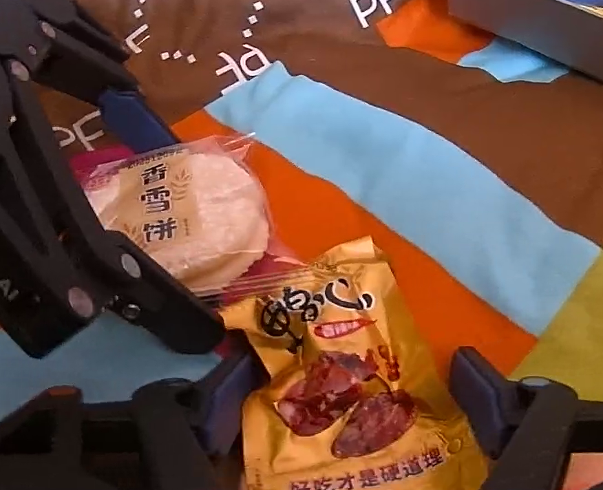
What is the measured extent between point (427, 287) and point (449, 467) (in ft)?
0.250

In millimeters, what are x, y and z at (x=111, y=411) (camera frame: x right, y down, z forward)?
(-35, 30, 85)

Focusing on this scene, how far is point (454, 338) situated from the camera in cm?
16.3

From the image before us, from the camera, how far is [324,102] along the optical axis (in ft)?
0.764

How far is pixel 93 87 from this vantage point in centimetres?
18.9

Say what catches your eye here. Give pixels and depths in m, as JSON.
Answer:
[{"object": "meat snack pouch", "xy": [348, 380], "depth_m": 0.129}]

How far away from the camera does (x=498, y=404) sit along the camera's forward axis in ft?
0.299

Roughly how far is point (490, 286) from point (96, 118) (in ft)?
0.652

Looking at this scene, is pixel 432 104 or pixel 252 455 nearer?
pixel 252 455

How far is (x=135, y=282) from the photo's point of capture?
0.130 metres

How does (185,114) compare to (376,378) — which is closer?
(376,378)

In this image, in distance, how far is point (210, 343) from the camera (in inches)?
6.14

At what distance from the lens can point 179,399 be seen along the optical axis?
9.2 cm

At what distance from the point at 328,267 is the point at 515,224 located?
74mm

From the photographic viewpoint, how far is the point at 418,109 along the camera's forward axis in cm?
21.7

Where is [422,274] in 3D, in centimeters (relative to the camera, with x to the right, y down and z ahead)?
(4.3, 1.1, 18.0)

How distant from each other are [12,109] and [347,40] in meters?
0.219

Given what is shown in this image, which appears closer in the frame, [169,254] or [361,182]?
[169,254]
